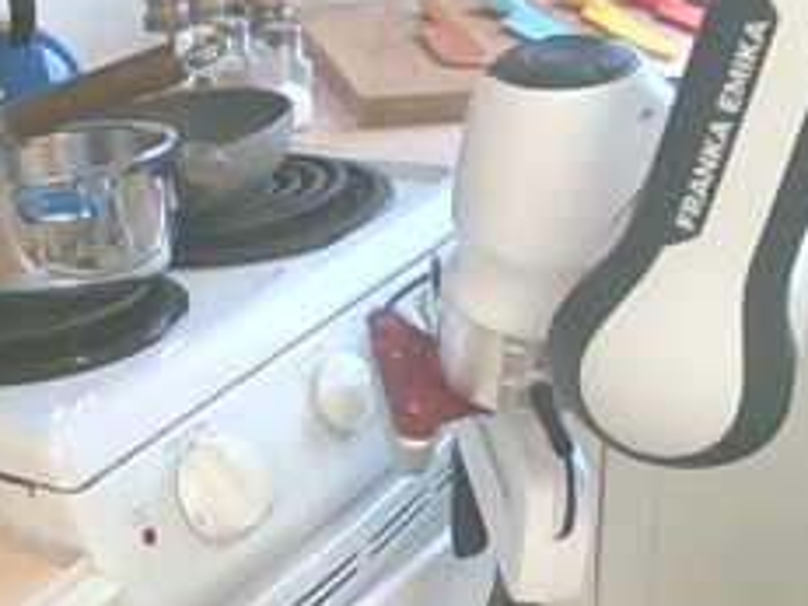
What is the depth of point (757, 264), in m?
0.516
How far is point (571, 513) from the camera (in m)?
0.653
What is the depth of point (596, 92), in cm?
60.4
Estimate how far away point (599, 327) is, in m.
0.551
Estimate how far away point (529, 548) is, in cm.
66.9
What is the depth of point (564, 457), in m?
0.649
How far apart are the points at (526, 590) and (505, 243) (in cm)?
17.4
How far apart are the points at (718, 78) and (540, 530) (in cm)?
25.6
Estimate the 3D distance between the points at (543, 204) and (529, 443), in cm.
12.4
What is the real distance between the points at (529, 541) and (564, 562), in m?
0.023
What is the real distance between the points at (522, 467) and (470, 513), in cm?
18.4
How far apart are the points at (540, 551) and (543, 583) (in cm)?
2.0
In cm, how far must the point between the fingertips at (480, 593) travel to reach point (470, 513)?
4.9
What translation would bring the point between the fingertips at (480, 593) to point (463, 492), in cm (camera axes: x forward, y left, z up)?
0.6, 1.0, 6.0
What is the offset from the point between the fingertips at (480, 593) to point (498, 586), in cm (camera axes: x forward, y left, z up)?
-8.2, 0.0, 2.1
